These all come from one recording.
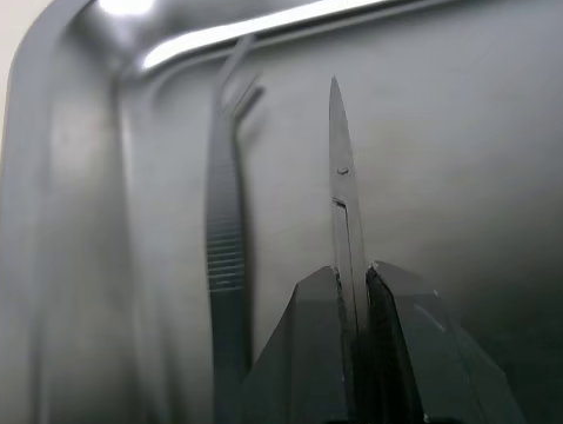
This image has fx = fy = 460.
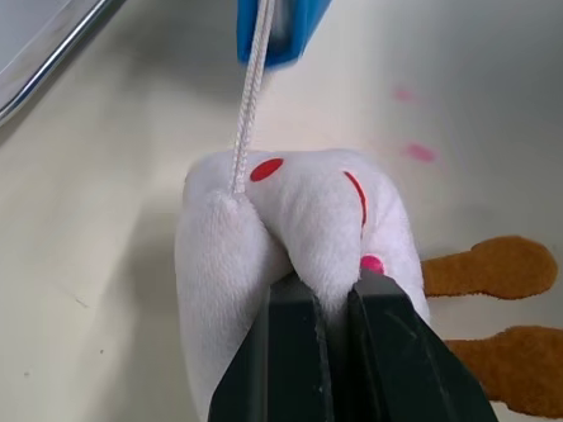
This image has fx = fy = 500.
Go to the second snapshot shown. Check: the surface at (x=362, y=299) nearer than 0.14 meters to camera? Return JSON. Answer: {"value": true}
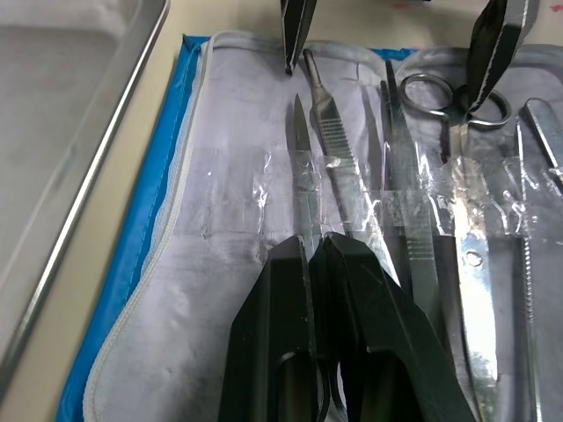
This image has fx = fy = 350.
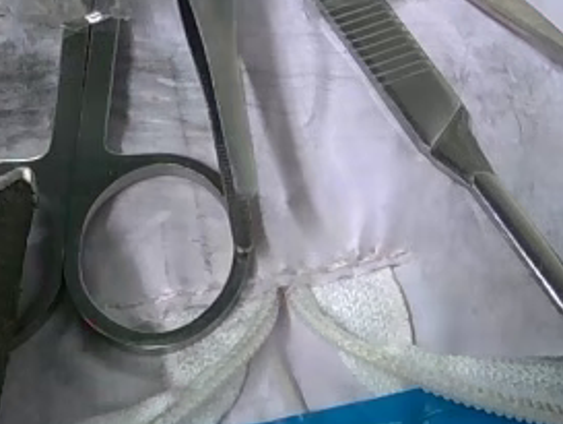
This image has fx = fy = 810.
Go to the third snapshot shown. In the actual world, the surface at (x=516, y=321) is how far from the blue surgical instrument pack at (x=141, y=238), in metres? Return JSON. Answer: {"value_m": 0.120}
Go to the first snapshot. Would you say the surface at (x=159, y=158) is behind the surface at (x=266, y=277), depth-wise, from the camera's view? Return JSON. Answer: {"value": true}
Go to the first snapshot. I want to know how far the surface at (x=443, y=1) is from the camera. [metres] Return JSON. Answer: {"value_m": 0.153}
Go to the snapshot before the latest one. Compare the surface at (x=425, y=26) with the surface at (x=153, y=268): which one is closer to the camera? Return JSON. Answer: {"value": "surface at (x=153, y=268)"}
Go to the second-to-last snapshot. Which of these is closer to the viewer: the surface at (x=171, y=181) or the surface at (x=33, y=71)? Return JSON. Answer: {"value": "surface at (x=171, y=181)"}
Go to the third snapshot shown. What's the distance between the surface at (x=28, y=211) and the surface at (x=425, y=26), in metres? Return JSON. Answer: {"value_m": 0.199}
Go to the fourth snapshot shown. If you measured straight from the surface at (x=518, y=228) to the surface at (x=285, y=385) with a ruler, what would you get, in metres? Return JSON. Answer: {"value_m": 0.036}
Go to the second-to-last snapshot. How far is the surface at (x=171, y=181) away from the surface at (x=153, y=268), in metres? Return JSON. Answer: {"value_m": 0.033}
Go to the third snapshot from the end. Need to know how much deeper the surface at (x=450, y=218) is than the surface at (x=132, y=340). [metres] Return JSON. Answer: {"value_m": 0.027}
